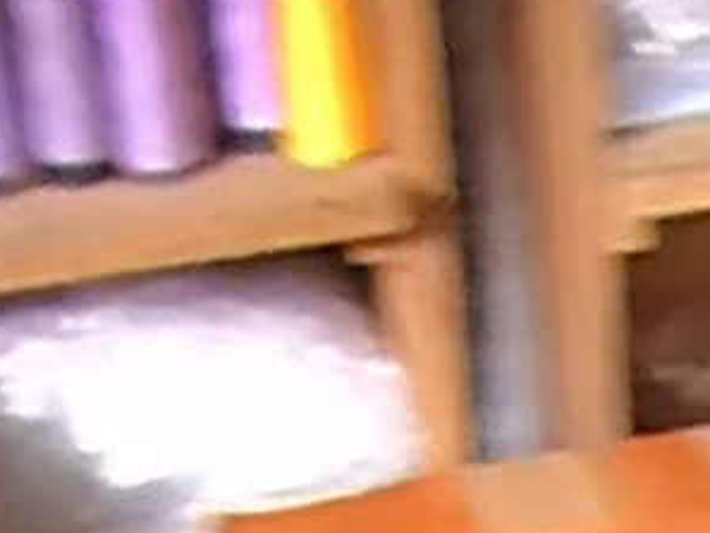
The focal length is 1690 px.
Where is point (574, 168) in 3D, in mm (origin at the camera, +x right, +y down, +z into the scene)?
(117, -52, 899)

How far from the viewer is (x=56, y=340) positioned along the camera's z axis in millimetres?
893

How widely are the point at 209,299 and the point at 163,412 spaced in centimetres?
7.1

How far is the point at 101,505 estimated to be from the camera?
3.146 feet

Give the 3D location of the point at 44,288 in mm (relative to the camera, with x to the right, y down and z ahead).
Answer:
(-154, 11, 843)

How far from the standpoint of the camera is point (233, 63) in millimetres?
883

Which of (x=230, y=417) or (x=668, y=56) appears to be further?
(x=230, y=417)

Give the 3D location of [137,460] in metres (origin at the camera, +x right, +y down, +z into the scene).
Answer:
(-0.122, 0.109, 0.953)

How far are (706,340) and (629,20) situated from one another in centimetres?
33.0

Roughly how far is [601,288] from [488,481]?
0.585 ft

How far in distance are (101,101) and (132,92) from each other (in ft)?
0.059

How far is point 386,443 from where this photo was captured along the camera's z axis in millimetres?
1006

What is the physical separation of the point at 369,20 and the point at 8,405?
0.280 m

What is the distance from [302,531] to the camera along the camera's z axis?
0.710 m

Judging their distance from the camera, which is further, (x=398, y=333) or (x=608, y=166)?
(x=398, y=333)

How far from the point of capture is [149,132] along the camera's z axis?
910 millimetres

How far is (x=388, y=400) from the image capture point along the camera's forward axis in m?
0.998

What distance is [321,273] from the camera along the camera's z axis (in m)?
0.978

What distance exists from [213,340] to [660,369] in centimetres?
31.9

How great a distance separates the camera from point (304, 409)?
98.0 centimetres
